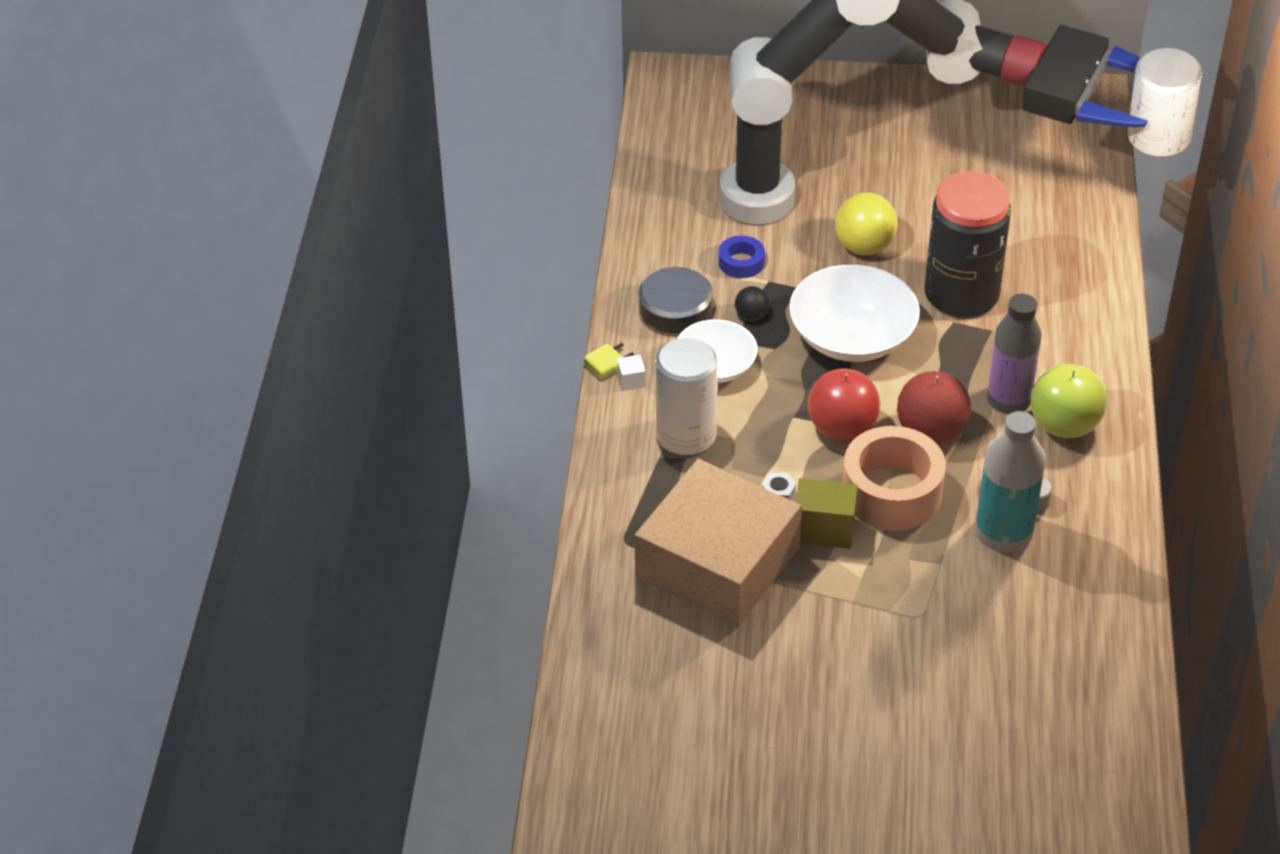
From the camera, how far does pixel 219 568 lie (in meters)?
2.215

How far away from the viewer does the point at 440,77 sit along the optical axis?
4.489 m

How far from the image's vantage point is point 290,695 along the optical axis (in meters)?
2.507

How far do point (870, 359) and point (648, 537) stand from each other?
39.2cm

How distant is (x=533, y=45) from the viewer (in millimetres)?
4553

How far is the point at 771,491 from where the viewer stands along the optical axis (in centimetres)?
255.2

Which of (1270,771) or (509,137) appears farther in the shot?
(509,137)

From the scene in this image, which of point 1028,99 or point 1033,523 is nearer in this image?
point 1033,523

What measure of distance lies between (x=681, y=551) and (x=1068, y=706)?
0.415 meters

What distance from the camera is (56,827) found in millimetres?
3344

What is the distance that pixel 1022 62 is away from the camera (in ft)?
9.226

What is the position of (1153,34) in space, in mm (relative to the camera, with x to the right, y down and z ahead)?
(976, -746, 4557)

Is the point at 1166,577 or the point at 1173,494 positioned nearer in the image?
the point at 1166,577

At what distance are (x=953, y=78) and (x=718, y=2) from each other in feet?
1.140

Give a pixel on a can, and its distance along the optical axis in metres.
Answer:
(686,396), 2.541 metres

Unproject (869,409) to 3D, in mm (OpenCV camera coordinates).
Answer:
(247, -19, 2583)

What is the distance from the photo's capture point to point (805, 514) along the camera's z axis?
2490 mm

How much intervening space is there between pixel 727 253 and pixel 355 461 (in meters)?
0.498
